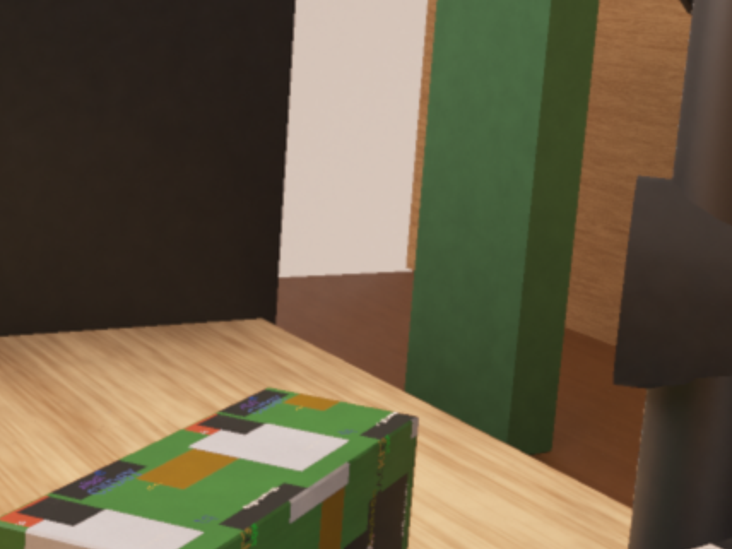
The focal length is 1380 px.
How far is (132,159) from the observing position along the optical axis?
0.96m

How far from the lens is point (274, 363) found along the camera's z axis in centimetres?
92.6

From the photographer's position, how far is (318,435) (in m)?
0.46

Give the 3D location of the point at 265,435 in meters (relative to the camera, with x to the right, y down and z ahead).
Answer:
(-0.033, 0.053, 0.460)

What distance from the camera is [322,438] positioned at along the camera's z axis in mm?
460

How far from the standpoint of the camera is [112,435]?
76.4 centimetres

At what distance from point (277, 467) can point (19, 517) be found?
82mm

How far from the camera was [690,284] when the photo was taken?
17.13 inches

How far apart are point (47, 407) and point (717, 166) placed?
479mm

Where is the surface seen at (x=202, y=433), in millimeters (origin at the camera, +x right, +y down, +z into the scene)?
(-53, 52, 457)

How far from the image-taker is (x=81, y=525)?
0.38m

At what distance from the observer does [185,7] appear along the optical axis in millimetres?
961

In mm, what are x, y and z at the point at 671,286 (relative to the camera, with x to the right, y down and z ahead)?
(98, 4, 436)

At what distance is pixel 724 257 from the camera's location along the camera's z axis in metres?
0.43
